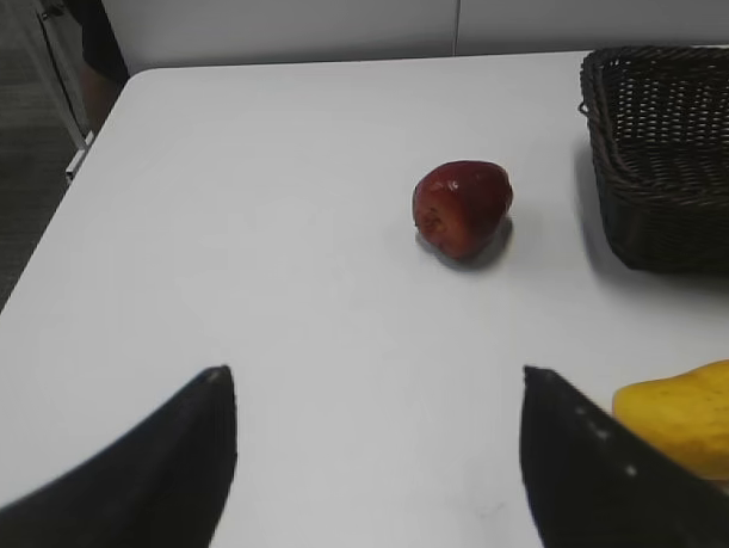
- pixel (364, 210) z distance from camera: 52 centimetres
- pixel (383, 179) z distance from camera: 55 centimetres
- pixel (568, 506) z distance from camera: 10 centimetres
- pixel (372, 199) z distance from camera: 53 centimetres
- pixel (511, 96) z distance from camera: 63 centimetres
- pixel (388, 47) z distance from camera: 71 centimetres
